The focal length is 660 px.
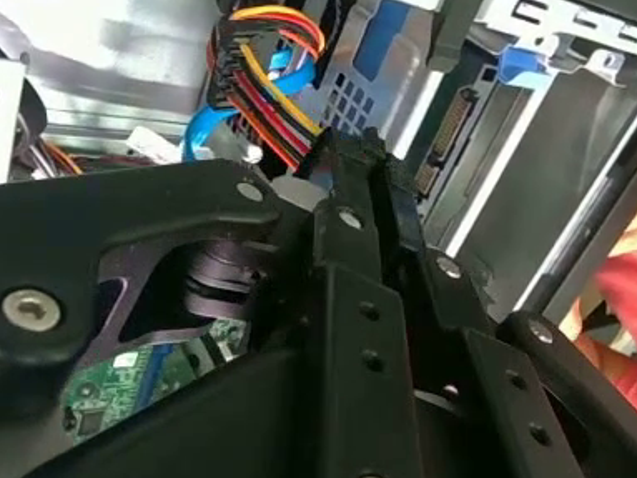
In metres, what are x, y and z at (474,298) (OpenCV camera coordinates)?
(0.028, 0.011, 0.121)

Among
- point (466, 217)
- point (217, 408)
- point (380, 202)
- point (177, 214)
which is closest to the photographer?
point (217, 408)

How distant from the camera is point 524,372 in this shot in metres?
0.10

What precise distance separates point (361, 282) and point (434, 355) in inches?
0.79

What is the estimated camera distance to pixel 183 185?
0.10 metres

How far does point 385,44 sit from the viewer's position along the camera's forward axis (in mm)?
215

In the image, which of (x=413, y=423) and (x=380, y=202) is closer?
(x=413, y=423)

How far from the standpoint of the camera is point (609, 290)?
79.7 cm

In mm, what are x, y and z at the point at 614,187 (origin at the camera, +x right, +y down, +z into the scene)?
(107, -19, 237)

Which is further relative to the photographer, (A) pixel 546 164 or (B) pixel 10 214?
(A) pixel 546 164

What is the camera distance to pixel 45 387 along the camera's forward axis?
0.225 feet

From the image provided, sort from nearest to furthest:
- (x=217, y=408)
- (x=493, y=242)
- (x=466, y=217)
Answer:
(x=217, y=408)
(x=466, y=217)
(x=493, y=242)

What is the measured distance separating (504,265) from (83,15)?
211 millimetres

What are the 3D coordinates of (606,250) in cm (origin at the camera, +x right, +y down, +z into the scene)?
(11.1, 0.4, 25.5)

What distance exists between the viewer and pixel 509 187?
0.29m

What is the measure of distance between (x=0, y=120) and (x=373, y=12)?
0.14 m

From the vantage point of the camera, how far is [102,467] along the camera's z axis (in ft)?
0.20

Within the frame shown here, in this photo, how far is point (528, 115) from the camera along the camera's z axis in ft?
0.70

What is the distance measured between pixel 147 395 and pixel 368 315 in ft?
1.15

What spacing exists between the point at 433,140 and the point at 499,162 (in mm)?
29

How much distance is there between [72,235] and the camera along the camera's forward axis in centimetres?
8.3

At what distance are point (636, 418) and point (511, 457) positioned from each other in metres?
0.04

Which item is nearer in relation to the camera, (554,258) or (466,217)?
(466,217)
